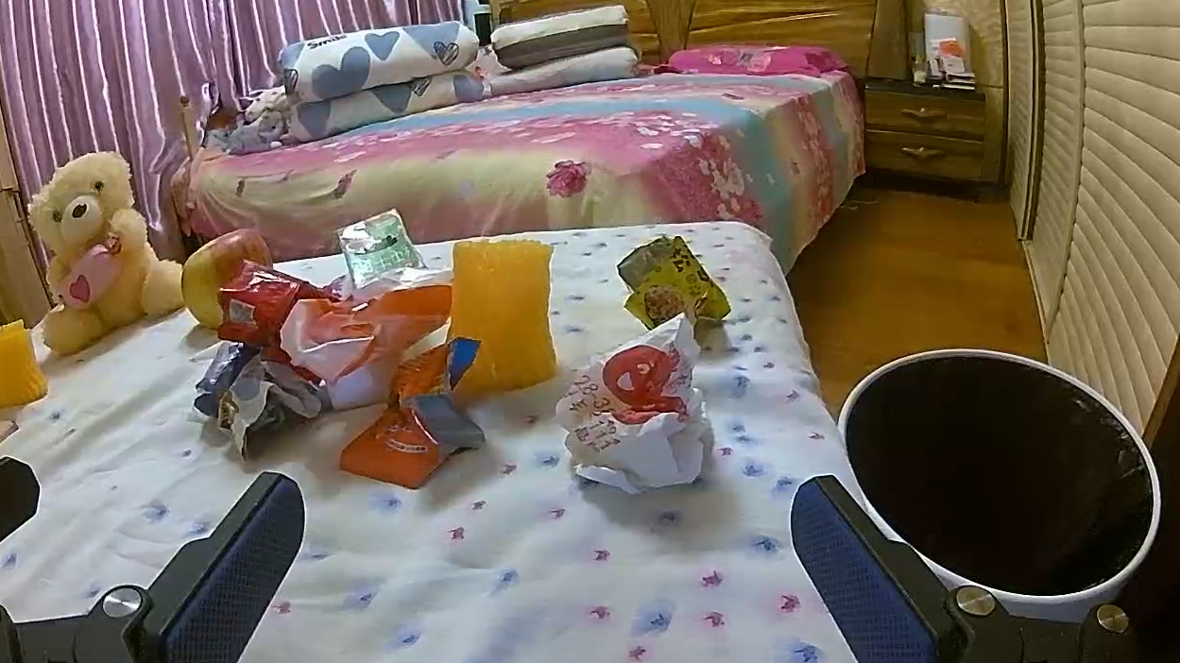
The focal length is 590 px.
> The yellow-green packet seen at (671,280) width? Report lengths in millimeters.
49
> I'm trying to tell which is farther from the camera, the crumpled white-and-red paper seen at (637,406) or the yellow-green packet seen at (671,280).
yellow-green packet
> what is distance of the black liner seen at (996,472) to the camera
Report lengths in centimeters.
28.8
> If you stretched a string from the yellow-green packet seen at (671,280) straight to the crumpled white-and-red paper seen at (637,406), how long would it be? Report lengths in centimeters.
11.9
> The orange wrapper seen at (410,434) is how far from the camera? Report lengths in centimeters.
26.9
